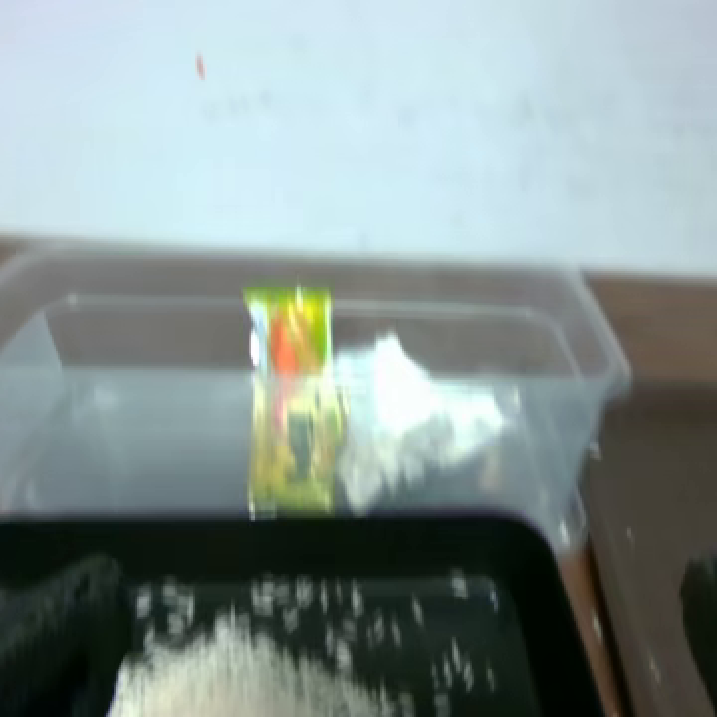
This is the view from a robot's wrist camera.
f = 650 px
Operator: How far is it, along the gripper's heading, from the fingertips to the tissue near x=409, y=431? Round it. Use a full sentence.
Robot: Counting only the direction the gripper points, the tissue near x=409, y=431 is ahead of the jaw tips by 18 cm.
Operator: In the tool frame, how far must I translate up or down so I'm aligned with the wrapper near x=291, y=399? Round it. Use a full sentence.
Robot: The up/down move of the end effector in its own frame that lines it up with the wrapper near x=291, y=399 is 6 cm down.
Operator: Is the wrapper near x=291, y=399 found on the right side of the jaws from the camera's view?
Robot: no
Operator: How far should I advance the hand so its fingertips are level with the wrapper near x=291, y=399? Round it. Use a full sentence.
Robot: The approach depth from the fingertips to the wrapper near x=291, y=399 is about 17 cm.
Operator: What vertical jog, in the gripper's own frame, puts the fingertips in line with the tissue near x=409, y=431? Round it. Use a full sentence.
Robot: The gripper's vertical error to the tissue near x=409, y=431, expressed in its own frame, is 8 cm down.
